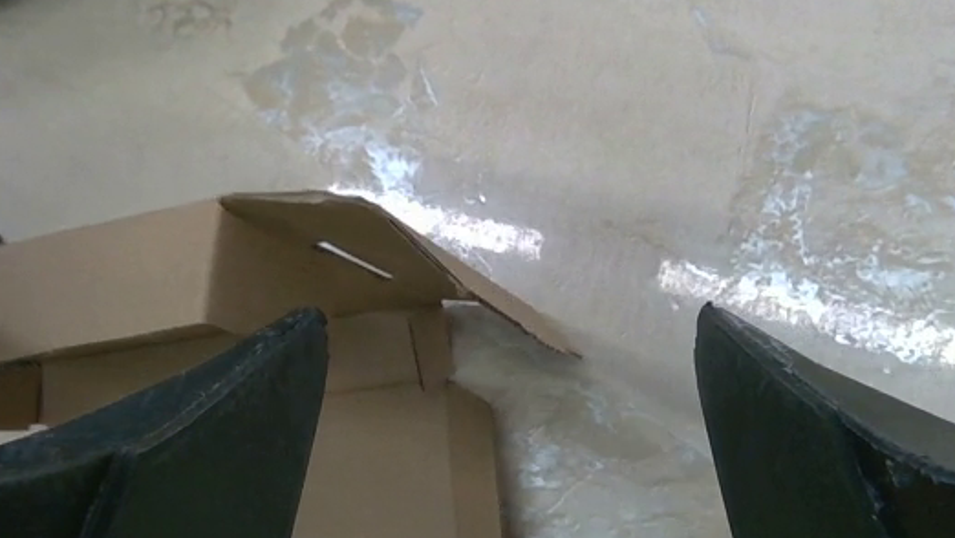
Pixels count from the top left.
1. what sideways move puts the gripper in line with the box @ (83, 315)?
0.092 meters left.
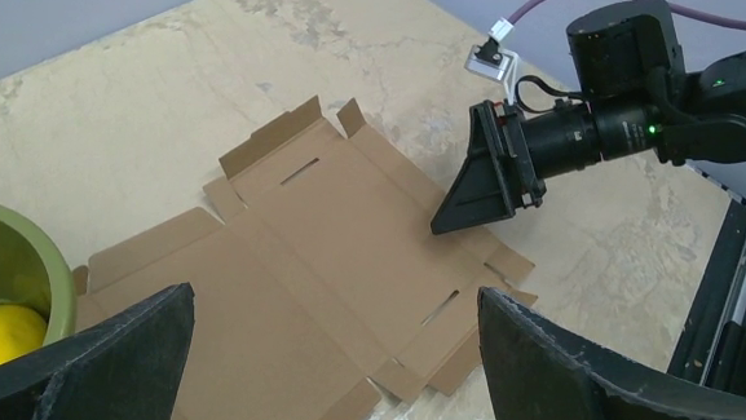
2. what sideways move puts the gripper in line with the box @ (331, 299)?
0.017 meters left.
